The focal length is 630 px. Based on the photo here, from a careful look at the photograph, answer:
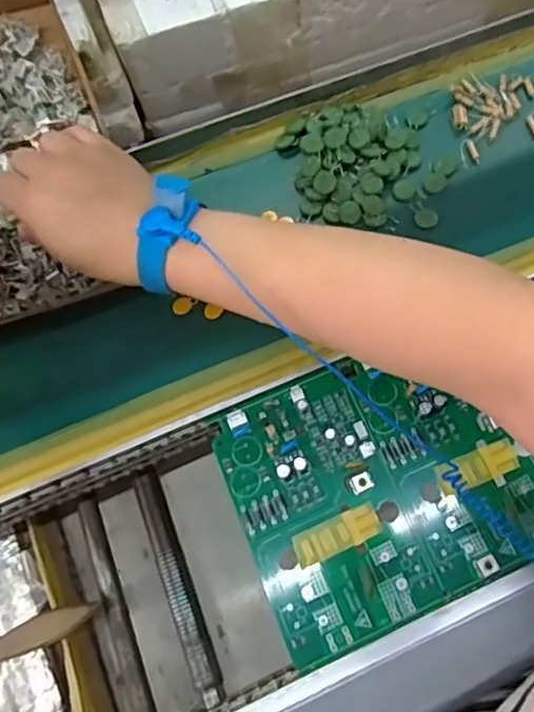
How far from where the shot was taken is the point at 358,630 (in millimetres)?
381

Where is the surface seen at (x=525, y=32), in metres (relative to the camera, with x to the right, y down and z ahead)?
(0.220, -0.277, 0.499)

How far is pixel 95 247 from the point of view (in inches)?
14.50

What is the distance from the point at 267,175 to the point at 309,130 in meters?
0.084

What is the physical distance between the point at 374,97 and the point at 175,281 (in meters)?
0.261

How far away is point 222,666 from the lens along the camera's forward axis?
47.8cm

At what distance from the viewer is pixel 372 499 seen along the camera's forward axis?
40.3cm

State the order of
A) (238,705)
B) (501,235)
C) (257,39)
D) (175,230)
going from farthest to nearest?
1. (257,39)
2. (501,235)
3. (238,705)
4. (175,230)

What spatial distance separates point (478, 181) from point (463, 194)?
0.017m

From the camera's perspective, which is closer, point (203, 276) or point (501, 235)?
point (203, 276)

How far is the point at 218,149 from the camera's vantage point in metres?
0.485

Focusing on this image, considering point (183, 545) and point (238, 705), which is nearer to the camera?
point (238, 705)

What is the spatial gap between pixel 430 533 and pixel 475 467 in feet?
0.169

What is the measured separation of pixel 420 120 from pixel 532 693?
391mm

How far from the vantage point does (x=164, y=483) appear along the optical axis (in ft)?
1.694

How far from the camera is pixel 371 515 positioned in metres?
0.401

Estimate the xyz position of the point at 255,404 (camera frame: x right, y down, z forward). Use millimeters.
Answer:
(-6, 31, 429)

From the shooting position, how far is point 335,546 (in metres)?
0.398

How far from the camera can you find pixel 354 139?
457 millimetres

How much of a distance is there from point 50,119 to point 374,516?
1.132ft

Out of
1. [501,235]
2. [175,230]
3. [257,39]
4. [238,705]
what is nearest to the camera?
[175,230]

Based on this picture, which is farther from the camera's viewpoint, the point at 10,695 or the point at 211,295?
the point at 10,695

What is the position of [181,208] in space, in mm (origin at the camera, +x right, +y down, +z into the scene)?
(-46, -82, 348)
